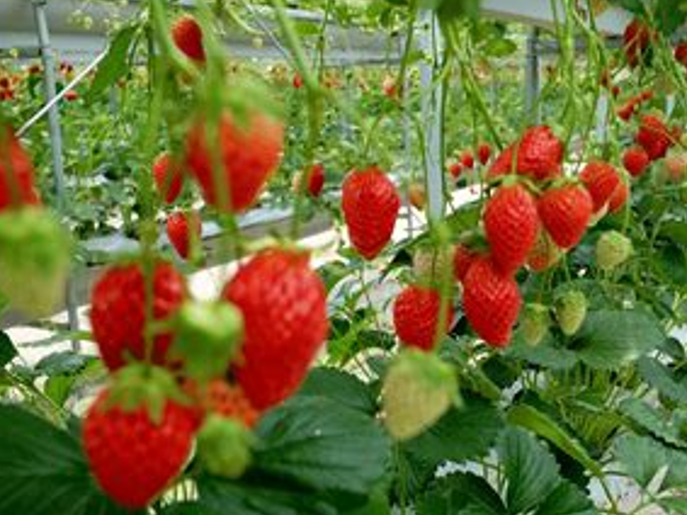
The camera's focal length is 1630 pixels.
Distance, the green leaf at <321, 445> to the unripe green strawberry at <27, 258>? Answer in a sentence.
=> A straight line from the green leaf at <321, 445> to the unripe green strawberry at <27, 258> would be 22.8 cm long.
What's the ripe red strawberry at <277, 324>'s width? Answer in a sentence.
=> The estimated width of the ripe red strawberry at <277, 324> is 2.5 cm.
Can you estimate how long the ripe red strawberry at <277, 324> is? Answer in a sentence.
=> Judging from the image, the ripe red strawberry at <277, 324> is about 4.6 cm long.
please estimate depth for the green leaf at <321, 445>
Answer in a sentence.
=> The z-distance from the camera to the green leaf at <321, 445> is 62.3 cm.
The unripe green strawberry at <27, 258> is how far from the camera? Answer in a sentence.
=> From where the picture was taken, the unripe green strawberry at <27, 258> is about 41.7 cm away.
